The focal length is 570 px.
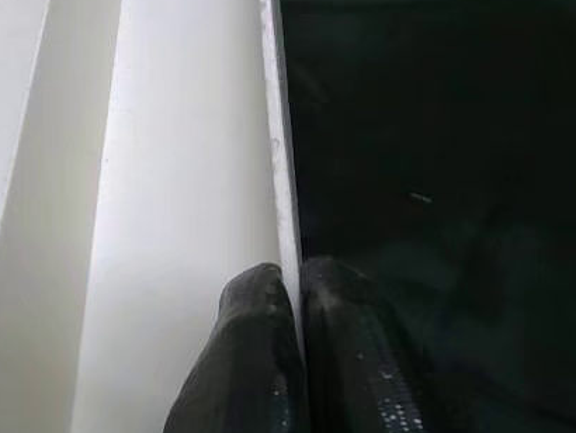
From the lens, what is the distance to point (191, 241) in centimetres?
14.2

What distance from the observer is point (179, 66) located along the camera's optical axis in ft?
0.576

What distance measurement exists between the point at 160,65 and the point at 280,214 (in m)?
0.100

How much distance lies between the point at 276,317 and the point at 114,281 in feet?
0.258

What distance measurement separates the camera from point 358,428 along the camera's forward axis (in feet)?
0.197

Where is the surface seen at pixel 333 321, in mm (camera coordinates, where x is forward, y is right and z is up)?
(72, 6, -13)

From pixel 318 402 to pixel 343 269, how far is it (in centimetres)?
2.2

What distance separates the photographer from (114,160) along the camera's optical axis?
0.160 meters

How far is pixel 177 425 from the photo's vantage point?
0.212ft

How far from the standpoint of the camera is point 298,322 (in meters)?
0.084

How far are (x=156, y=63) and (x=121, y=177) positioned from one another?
0.139ft

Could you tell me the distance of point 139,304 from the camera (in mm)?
134

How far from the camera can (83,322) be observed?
13.3 centimetres

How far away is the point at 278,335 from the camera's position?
0.223ft

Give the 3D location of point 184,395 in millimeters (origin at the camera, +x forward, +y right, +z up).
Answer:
(69, -13, -22)

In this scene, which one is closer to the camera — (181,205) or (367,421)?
(367,421)

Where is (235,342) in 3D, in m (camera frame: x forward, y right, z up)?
(0.067, -0.006, -0.015)

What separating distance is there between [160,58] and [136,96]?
0.016 metres
